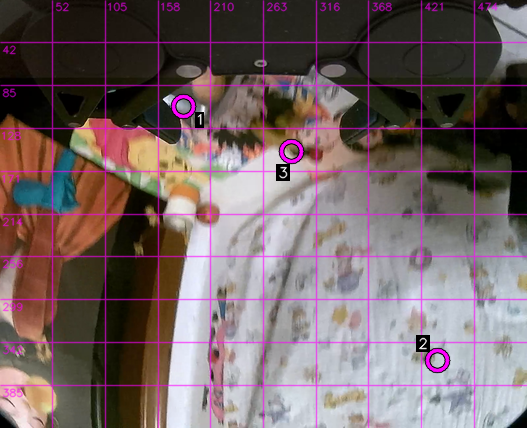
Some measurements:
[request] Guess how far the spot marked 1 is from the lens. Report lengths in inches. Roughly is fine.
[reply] Around 16 inches
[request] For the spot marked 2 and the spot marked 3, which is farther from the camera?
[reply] The spot marked 3
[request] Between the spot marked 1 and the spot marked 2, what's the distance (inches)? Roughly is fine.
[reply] Around 22 inches
